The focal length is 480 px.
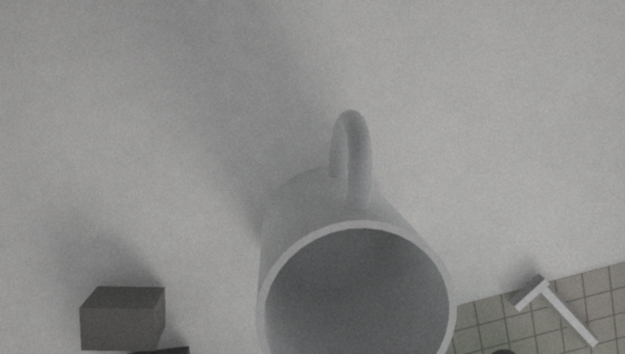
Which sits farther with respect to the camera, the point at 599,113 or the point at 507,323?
the point at 507,323

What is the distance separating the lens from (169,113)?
0.27 metres

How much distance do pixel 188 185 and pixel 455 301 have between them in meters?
0.16

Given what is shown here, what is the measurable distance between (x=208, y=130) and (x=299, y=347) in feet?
0.42

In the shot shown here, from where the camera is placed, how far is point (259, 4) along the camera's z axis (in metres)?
0.26

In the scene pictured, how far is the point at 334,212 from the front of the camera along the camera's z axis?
188 mm

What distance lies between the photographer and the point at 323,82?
0.880 feet

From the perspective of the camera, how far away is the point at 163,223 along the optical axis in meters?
0.28

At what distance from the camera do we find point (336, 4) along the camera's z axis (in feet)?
0.85

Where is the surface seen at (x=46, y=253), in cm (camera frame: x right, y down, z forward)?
(-15.3, 4.4, 27.5)

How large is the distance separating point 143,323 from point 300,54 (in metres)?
0.17

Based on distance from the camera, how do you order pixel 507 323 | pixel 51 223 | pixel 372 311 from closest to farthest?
pixel 372 311, pixel 51 223, pixel 507 323

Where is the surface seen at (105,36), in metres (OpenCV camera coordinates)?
(-0.110, -0.074, 0.254)

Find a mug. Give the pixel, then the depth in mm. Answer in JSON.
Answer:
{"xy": [348, 267], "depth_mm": 288}

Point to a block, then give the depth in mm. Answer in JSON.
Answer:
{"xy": [122, 318], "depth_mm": 258}

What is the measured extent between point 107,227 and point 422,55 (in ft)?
0.67

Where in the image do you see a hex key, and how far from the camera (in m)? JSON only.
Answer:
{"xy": [556, 306], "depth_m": 0.298}

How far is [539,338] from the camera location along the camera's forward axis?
0.31m

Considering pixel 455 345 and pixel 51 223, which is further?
pixel 455 345

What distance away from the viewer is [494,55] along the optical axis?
273 millimetres
